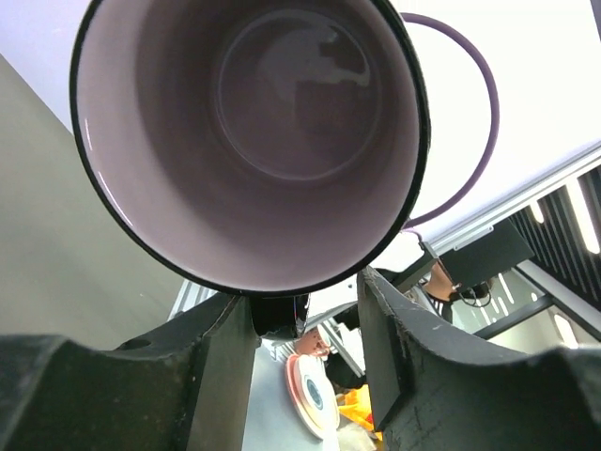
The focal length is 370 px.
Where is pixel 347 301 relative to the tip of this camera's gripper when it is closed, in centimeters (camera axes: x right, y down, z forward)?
(6.3, 9.3, 40.2)

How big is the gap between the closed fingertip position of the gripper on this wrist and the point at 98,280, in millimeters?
465

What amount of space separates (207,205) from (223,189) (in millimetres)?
12

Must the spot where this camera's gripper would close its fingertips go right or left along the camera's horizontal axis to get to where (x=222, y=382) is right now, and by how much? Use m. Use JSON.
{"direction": "left", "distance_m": 0.021}

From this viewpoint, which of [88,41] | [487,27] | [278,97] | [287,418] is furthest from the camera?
[287,418]

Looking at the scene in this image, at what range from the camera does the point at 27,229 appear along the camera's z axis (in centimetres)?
44.7

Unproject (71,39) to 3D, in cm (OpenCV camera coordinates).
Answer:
(-41.0, -32.7, 63.7)

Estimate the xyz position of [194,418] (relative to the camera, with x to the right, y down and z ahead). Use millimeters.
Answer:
(-21, 37, 70)

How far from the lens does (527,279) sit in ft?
13.240

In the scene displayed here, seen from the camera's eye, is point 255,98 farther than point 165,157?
Yes

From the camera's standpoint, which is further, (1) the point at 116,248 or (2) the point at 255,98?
(1) the point at 116,248

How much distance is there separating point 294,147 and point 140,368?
0.113m

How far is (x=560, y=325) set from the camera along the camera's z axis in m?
3.481

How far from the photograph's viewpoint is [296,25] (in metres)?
0.135

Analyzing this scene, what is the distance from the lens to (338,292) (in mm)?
549

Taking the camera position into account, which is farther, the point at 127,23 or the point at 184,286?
the point at 184,286

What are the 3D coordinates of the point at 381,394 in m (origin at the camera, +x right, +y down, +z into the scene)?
(0.021, 0.045, 0.098)

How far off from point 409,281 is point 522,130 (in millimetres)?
469

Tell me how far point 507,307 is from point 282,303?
15.865ft

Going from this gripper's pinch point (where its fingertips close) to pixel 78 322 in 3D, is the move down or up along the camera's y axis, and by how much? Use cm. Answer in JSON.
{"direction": "down", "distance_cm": 9.7}

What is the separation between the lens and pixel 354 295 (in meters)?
0.557

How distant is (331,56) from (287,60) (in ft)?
0.057

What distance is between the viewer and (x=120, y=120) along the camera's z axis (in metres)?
0.101

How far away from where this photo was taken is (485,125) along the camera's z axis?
748mm

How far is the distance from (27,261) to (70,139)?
0.977ft

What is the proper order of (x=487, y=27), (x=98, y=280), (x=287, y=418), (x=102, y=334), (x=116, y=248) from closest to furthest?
(x=102, y=334) → (x=98, y=280) → (x=116, y=248) → (x=487, y=27) → (x=287, y=418)

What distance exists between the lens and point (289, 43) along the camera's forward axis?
139mm
